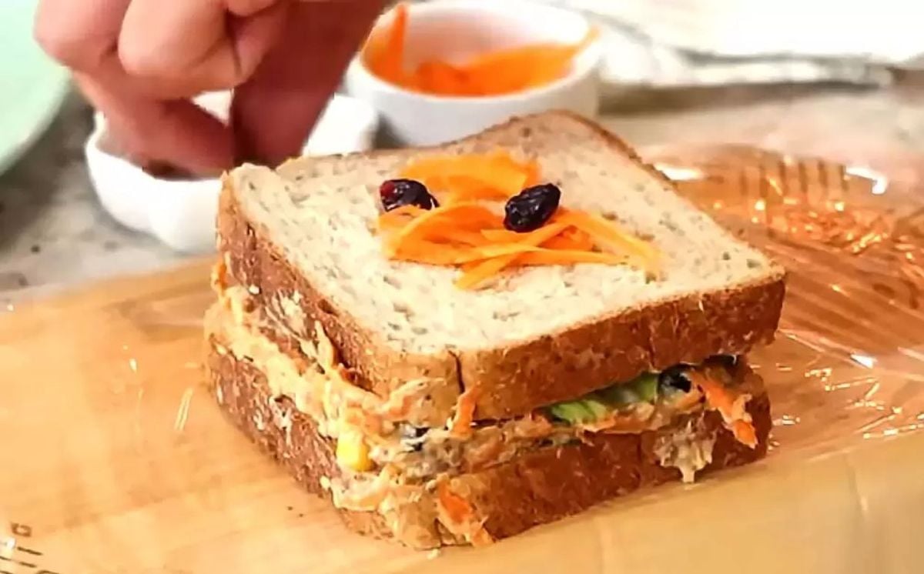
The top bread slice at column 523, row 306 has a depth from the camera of 58.0 cm.
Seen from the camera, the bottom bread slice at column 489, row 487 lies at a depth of 57.0 cm.
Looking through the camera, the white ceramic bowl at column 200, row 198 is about 69.1 cm away.
